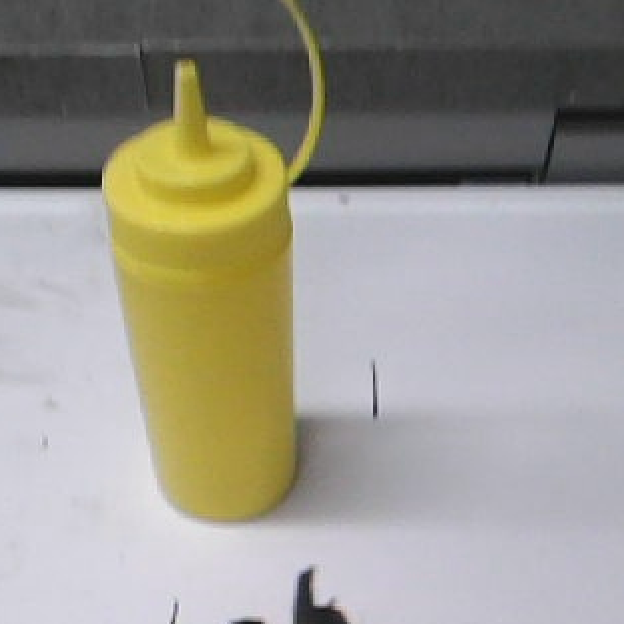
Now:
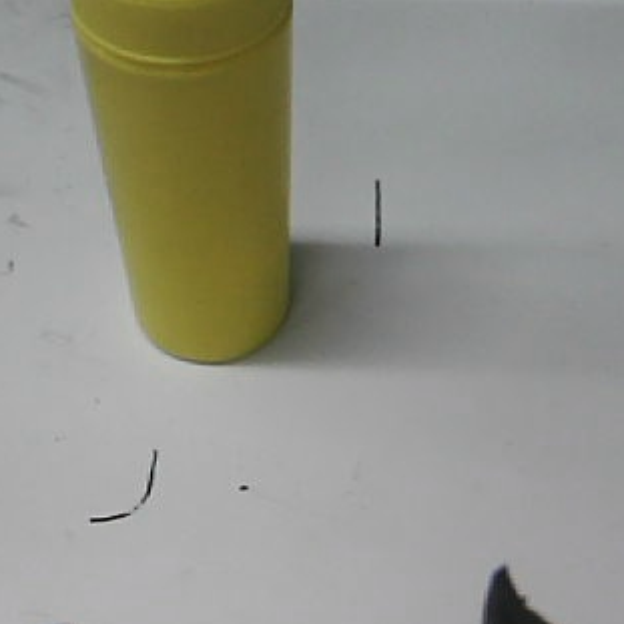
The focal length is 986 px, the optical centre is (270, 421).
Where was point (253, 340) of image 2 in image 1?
[264, 502]
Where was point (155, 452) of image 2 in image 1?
[175, 603]
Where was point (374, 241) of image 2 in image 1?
[372, 414]
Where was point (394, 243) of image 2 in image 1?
[391, 415]
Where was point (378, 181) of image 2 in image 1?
[374, 363]
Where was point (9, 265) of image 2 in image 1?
[43, 442]
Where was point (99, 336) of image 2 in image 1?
[123, 501]
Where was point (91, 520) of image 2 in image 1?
out of view
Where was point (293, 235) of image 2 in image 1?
[298, 412]
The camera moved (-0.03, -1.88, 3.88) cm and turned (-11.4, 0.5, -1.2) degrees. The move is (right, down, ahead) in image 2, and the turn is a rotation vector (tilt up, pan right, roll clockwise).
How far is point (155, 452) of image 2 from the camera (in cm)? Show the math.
Match in image 1: (175, 603)
Lens distortion: small
With the camera's turn undone = (175, 603) rotated by (11.4, -0.5, 1.2) degrees = (166, 403)
Shift in y = 403 - 452 = -49 px
Pixels from centre = 403 - 421 = -18 px
Depth = (focal length · move down - pixels from centre · move ahead) / shift = (986 · (-1.88) - (-18) · 3.88) / (-49) = (-1853.68 - (-69.84)) / (-49) = -1783.84 / (-49) = 36.4 cm
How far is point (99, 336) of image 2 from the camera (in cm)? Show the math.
Match in image 1: (123, 501)
Lens distortion: small
With the camera's turn undone = (123, 501) rotated by (11.4, -0.5, 1.2) degrees = (114, 301)
Shift in y = 301 - 336 = -35 px
Pixels from centre = 301 - 421 = -120 px
Depth = (focal length · move down - pixels from centre · move ahead) / shift = (986 · (-1.88) - (-120) · 3.88) / (-35) = (-1853.68 - (-465.6)) / (-35) = -1388.08 / (-35) = 39.7 cm
